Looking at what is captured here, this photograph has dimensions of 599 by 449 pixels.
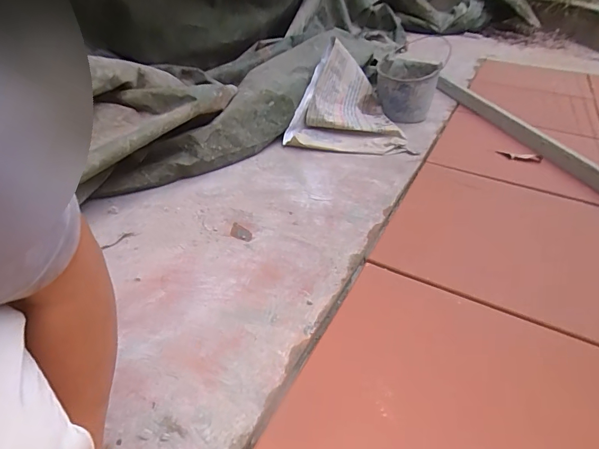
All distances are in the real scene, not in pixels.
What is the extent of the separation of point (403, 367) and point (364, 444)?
0.14 metres

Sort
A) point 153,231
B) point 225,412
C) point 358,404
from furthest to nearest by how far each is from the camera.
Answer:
point 153,231 → point 358,404 → point 225,412

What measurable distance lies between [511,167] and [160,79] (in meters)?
1.07

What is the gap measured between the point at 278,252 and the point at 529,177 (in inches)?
34.05

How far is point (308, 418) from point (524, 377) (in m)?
0.33

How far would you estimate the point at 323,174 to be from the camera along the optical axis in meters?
1.10

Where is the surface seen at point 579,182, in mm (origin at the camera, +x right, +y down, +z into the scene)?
(836, -124, 1201)

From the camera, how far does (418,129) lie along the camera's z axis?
1.44 metres

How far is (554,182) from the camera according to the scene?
120.1 centimetres

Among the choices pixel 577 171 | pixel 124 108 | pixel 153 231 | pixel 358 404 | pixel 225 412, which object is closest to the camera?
pixel 225 412

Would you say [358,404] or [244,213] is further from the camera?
[244,213]

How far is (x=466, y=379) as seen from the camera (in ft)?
2.01

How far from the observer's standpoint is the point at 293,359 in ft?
1.96

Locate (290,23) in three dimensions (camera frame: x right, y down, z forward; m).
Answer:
(-0.043, -0.969, 1.931)

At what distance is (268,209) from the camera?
931 millimetres

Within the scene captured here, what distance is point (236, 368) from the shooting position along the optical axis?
578 mm

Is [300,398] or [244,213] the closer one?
[300,398]

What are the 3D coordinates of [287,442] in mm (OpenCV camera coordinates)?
(-16, 291, 535)

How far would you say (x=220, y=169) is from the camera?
3.553 feet

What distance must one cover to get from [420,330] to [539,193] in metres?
0.71

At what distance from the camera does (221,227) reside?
0.86 m

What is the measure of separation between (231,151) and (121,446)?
29.44 inches
